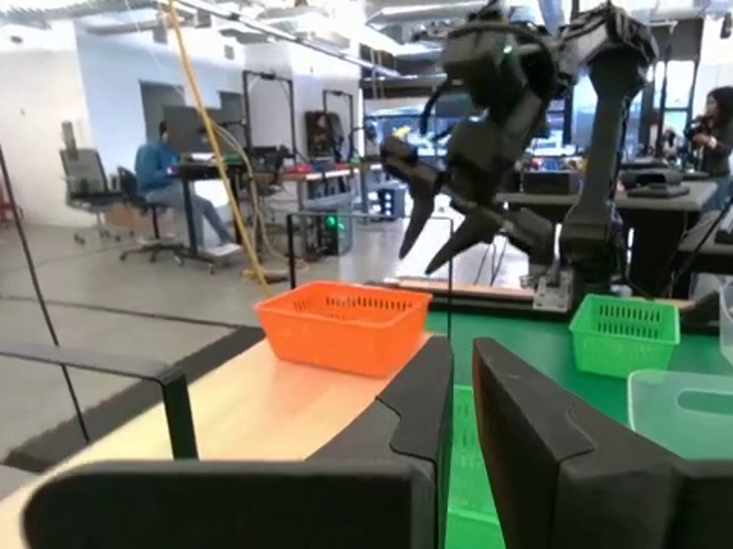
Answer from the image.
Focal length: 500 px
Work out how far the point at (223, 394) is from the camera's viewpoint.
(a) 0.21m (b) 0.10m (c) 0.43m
c
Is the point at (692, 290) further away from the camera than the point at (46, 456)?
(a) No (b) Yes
a
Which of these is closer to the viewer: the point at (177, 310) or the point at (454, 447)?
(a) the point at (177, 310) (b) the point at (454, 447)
b
